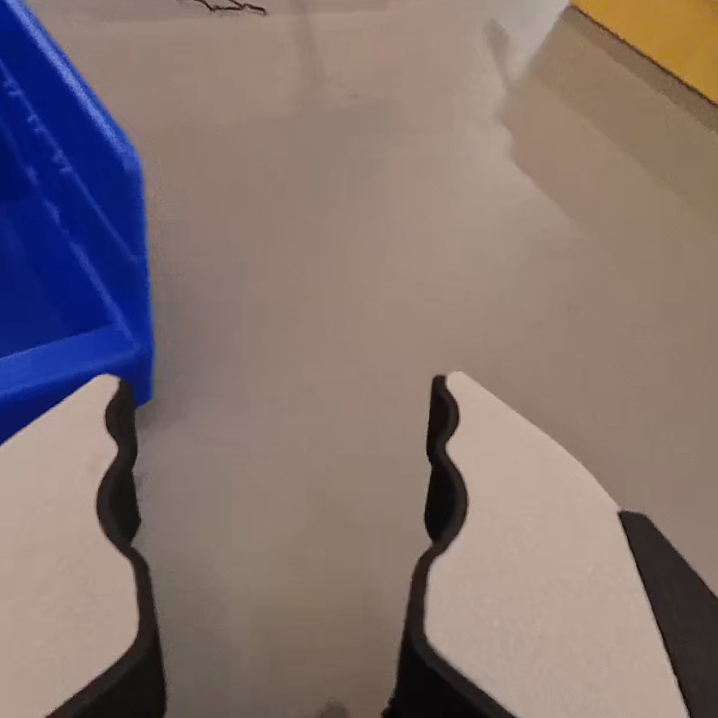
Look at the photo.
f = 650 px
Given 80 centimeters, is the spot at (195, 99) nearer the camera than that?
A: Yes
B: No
A
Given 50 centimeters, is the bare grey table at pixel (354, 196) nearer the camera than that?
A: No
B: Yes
B
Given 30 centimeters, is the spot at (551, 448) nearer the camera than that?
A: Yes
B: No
A
